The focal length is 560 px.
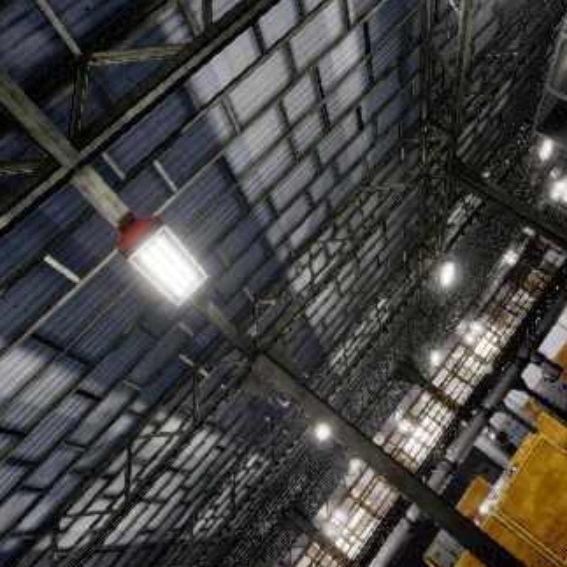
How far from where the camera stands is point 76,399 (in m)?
10.8

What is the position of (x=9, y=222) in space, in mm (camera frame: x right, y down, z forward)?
(-2547, -620, 5963)

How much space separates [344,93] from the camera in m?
11.2

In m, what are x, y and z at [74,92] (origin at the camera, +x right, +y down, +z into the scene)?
(-2.15, -2.06, 6.38)

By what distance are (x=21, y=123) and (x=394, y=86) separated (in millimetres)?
9115

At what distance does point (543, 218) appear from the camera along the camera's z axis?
14.1m

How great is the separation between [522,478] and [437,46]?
10.2 metres

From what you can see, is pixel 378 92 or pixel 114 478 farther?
pixel 114 478

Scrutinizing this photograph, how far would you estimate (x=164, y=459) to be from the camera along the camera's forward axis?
1250cm

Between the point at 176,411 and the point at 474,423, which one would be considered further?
the point at 474,423

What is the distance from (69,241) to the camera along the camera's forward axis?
8359 millimetres

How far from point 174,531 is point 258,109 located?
14.4 meters

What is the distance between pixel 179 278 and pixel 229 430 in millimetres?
10306

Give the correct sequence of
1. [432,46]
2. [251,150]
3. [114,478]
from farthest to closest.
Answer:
[114,478], [432,46], [251,150]

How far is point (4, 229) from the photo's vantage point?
5.97 meters

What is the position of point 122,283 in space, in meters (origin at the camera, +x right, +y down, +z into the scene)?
(-2.50, -0.04, 9.74)

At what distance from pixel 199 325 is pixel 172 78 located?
6.93 m

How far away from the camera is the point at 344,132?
39.7 feet

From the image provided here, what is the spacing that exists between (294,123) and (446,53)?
18.7 feet

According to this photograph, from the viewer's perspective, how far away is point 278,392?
12.5 metres

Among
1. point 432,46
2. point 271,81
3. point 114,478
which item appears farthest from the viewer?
point 114,478

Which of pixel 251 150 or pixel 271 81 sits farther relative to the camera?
pixel 251 150

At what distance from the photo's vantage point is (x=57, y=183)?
239 inches
